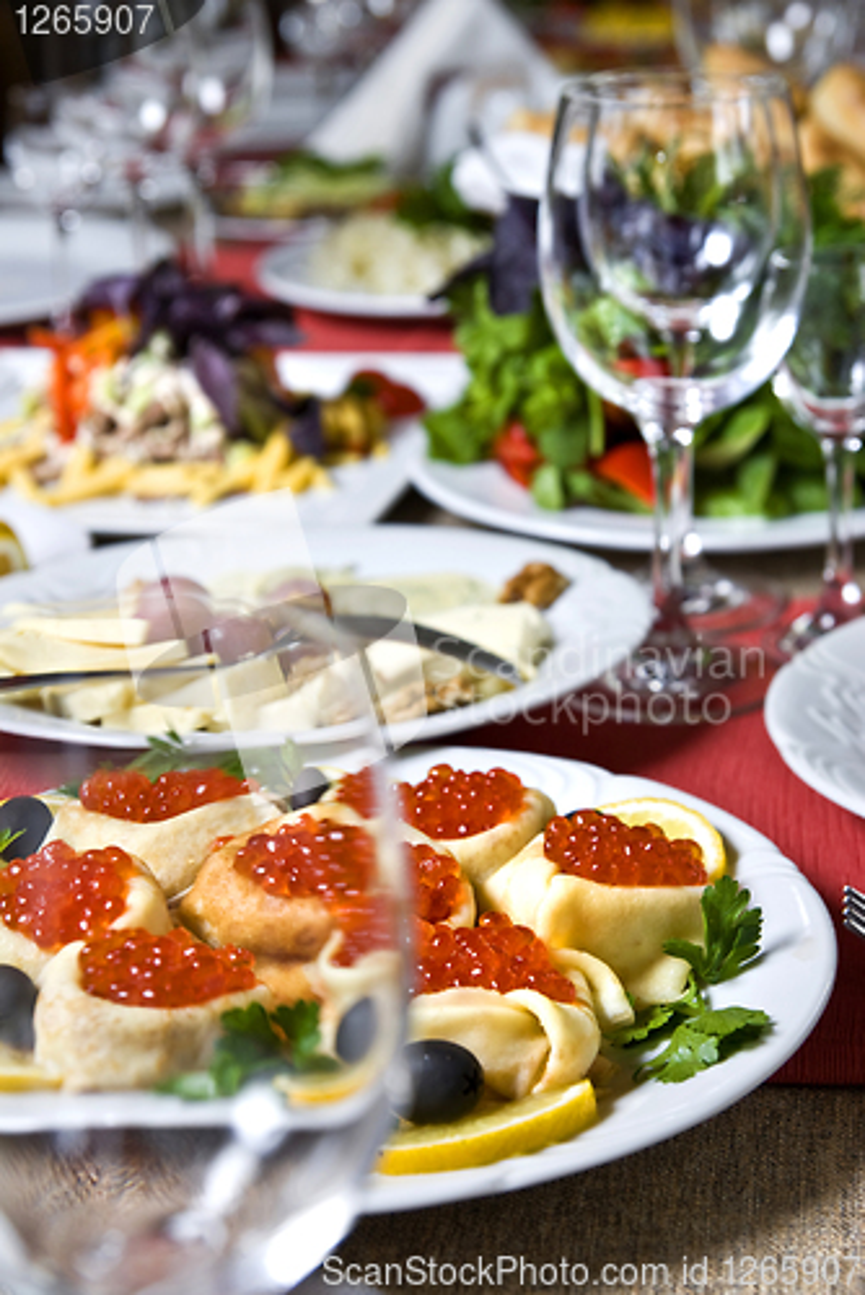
What depth would a depth sensor at the camera report for the lemon slice at (493,1133)? Answer in inches. A rough figure will do.

20

between the wine glass at (674,306) and point (270,431) which is further from camera

point (270,431)

Tell me if point (226,703) is beyond 12 inches from the camera. Write 1 for yes and 0 for no.

1

How far away from the viewer does point (309,1089) sit? Answer in inches. A rough figure will do.

16

Please report the distance between the lens and point (819,840). Answer in inches. A rough figure will do.

27

How far does point (270,431) sit from the wine glass at (674,306)? Answer in inches. A rough figure will do.

13

